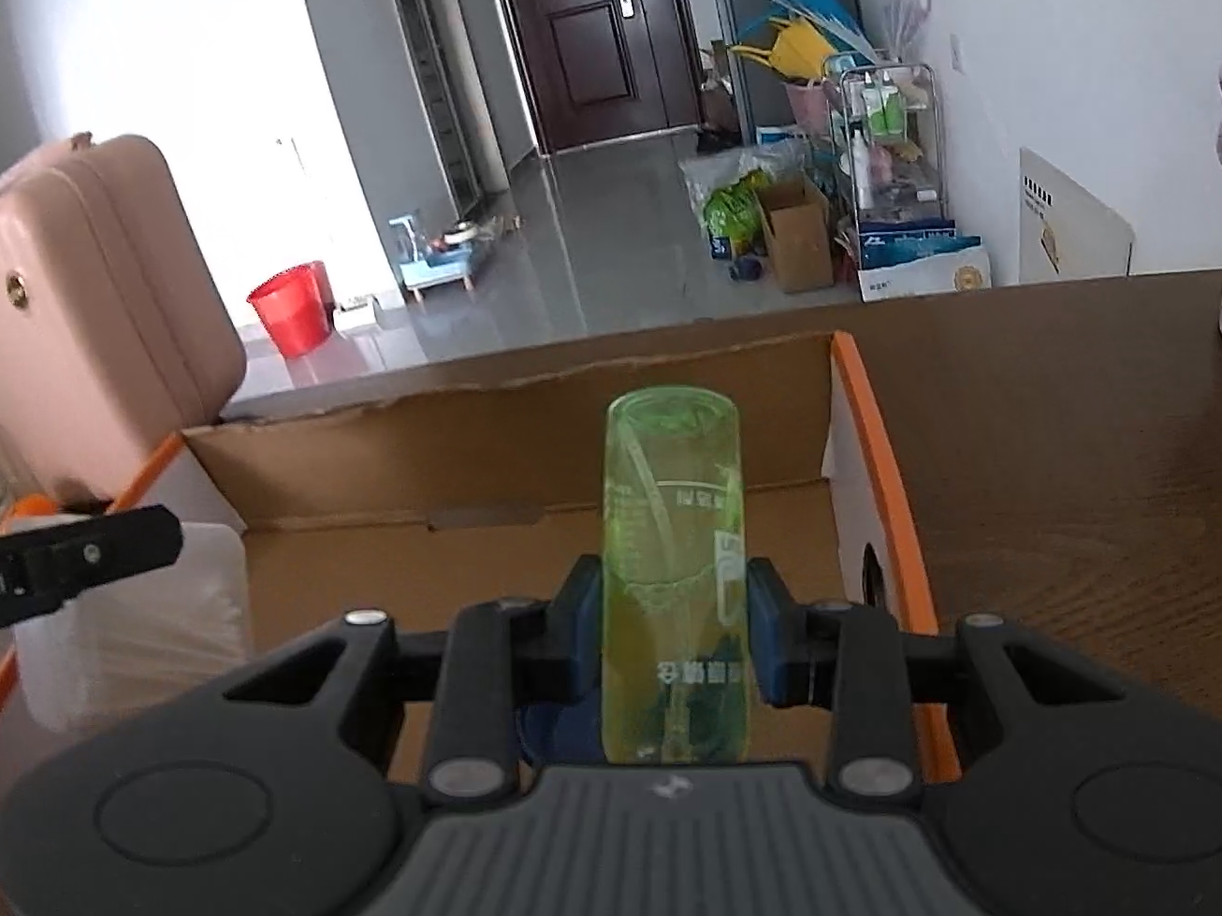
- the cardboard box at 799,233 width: 18.9 cm.
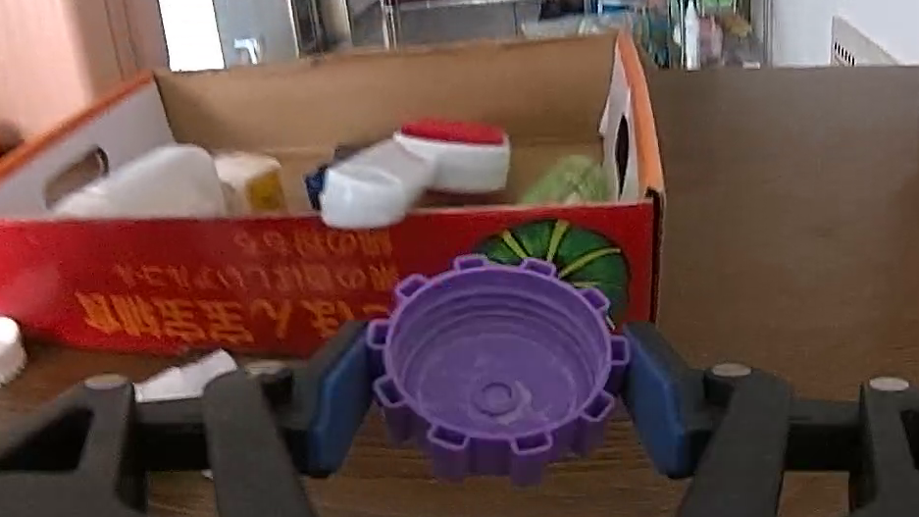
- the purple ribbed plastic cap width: 4.3 cm.
